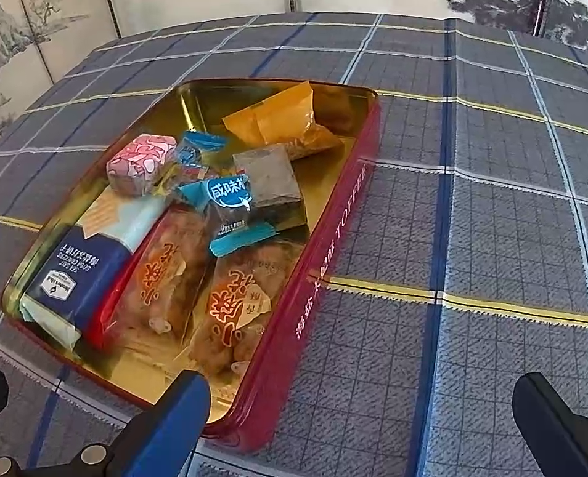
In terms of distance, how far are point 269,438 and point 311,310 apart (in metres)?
0.066

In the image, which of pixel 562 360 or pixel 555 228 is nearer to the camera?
pixel 562 360

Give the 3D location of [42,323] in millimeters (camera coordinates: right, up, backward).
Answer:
(-154, -46, -188)

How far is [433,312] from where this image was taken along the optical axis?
188mm

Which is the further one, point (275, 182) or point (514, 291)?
point (275, 182)

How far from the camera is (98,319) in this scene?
19.8 centimetres

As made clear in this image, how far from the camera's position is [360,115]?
0.267 m

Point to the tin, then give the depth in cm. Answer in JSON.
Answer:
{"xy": [322, 256], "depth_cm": 18.3}

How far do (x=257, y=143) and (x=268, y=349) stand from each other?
0.554 feet

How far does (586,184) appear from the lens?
0.233 metres

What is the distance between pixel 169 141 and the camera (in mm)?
250

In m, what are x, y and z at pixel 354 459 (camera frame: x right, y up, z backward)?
(0.024, -0.098, -0.147)

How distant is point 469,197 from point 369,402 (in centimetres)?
15.5

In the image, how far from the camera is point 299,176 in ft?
0.893

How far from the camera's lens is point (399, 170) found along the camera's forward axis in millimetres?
263

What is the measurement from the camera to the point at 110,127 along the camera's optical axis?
383mm

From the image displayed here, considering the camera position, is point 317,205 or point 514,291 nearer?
point 514,291

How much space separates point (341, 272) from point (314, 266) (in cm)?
4.5
